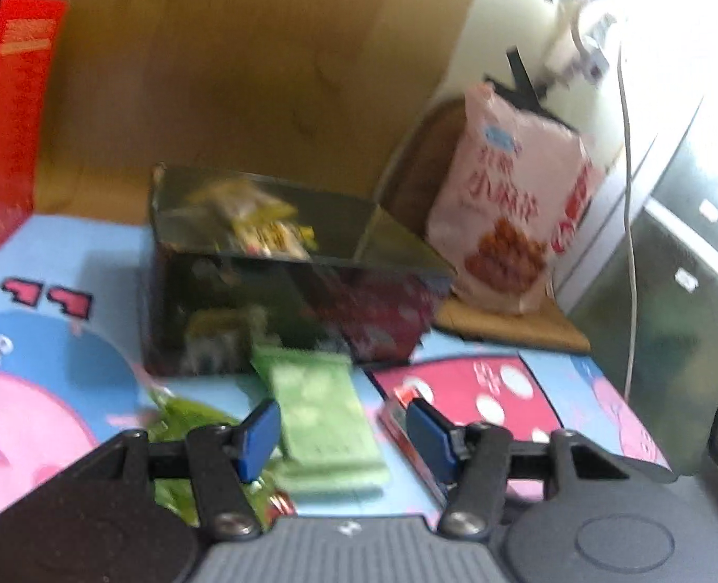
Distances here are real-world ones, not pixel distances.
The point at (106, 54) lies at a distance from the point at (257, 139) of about 17.1 cm.
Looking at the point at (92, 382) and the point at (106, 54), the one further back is the point at (106, 54).
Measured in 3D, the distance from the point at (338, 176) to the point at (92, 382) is 31.4 cm.
